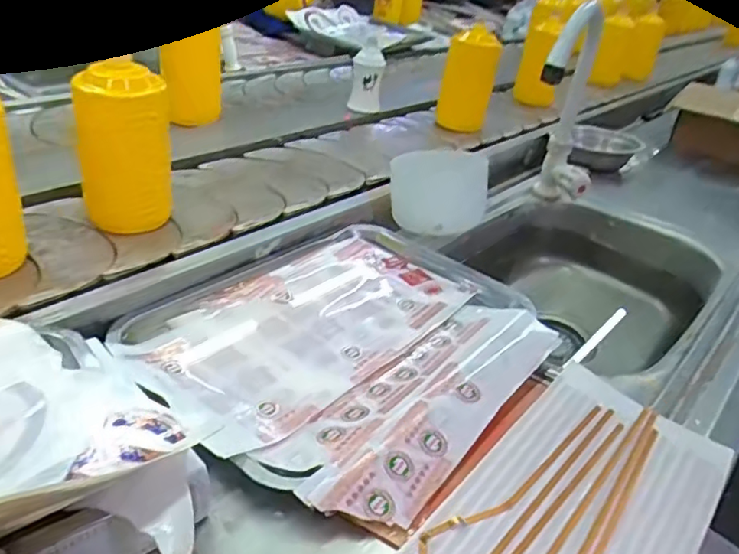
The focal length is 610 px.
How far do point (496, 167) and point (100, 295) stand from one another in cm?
74.1

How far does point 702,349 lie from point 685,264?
34.5 centimetres

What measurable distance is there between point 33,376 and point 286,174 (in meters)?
0.51

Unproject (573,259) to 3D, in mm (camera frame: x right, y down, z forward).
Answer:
(309, -27, 927)

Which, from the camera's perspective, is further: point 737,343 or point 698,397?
point 737,343

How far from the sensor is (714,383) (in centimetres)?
59.5

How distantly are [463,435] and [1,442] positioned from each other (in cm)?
31.2

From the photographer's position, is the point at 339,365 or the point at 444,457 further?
the point at 339,365

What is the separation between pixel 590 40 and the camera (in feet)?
2.76

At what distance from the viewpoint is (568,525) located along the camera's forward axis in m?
0.42

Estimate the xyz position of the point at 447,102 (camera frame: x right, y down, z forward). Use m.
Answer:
(0.149, -0.331, 1.159)

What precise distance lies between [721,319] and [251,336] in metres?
0.54

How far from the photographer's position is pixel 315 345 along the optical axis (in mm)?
563

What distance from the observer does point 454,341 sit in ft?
1.92

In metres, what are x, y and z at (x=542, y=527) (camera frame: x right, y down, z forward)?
(0.117, 0.170, 0.416)

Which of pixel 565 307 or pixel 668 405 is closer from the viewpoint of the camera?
pixel 668 405

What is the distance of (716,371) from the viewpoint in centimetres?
61.2

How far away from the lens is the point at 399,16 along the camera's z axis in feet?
6.91

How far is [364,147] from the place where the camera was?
976 mm

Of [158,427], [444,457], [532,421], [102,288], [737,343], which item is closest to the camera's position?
[158,427]

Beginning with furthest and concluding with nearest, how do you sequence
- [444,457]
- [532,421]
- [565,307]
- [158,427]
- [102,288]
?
[565,307], [102,288], [532,421], [444,457], [158,427]

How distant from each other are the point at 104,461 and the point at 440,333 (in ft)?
1.11

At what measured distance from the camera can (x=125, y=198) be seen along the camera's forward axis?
64.6 cm
